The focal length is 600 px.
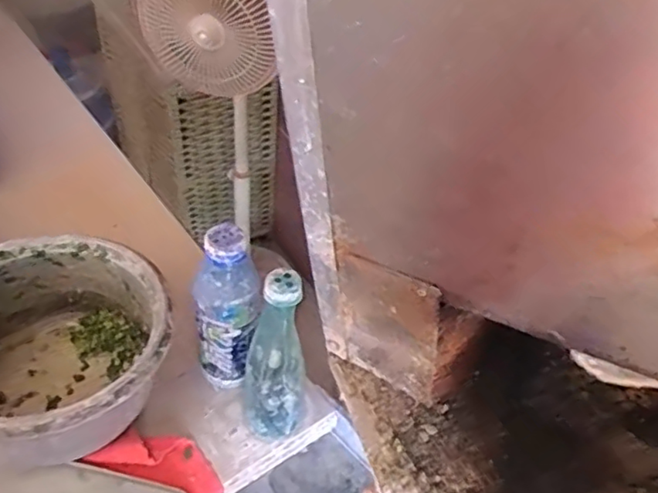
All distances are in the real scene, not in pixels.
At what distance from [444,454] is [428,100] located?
347mm

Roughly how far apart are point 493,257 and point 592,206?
3.03 inches

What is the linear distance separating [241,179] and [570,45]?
3.698ft

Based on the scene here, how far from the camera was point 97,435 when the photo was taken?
580 millimetres

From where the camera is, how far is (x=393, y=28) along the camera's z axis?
1.038 ft

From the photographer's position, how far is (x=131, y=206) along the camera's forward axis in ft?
3.66

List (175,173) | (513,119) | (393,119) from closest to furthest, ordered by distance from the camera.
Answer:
1. (513,119)
2. (393,119)
3. (175,173)

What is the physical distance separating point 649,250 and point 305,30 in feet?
0.73

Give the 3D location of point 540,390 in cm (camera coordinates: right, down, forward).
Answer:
(17.5, 12.0, 51.3)

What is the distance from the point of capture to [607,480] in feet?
1.52

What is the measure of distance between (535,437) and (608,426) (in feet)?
0.19

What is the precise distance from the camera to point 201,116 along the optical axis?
146.5cm

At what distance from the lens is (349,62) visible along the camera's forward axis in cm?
34.3

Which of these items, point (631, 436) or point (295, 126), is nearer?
point (295, 126)

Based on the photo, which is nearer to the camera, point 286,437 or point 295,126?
point 295,126

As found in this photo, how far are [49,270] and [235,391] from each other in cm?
26.1

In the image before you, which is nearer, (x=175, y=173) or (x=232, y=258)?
(x=232, y=258)

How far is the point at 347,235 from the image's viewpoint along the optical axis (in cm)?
46.7

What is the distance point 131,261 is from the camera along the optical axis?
2.186 ft

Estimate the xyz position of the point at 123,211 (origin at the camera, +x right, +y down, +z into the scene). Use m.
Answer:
(-0.386, -0.066, 1.113)

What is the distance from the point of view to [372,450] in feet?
1.87

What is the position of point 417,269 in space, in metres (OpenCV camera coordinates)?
(0.065, 0.017, 0.453)

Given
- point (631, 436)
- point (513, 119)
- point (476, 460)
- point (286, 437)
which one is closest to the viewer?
point (513, 119)
